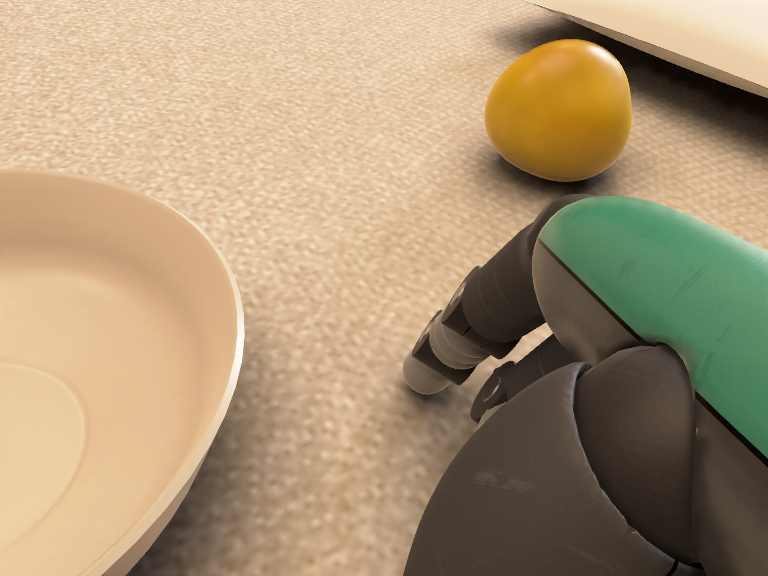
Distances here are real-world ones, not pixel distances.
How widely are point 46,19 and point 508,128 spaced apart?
0.387 metres

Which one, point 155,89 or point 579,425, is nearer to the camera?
point 579,425

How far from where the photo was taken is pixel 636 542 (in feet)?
0.289

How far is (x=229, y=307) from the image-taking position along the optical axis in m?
0.214

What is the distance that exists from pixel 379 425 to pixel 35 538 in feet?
0.373

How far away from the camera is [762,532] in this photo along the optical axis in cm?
7.3

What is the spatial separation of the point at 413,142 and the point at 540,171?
0.083 m

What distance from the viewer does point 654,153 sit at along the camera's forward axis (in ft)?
1.329

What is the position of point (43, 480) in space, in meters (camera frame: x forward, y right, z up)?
(0.220, -0.109, -0.061)

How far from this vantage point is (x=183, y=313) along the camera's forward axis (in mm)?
249

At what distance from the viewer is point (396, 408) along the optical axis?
256 millimetres

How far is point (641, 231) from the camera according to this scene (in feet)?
0.394

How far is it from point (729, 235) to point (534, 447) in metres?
0.051

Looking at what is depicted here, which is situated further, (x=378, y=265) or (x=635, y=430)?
(x=378, y=265)

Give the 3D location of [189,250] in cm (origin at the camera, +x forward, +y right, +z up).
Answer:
(24.3, -6.9, 1.3)

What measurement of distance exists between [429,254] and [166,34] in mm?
313

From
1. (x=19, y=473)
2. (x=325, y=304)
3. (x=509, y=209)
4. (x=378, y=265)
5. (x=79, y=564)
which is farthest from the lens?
(x=509, y=209)

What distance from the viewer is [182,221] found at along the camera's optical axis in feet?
0.805

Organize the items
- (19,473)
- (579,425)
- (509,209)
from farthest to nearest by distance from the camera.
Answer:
(509,209) > (19,473) > (579,425)

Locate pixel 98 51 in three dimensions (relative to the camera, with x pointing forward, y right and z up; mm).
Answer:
(485, -201, 167)

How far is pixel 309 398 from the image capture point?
0.846 ft

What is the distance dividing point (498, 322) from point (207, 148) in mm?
256

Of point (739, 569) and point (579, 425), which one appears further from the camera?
point (579, 425)
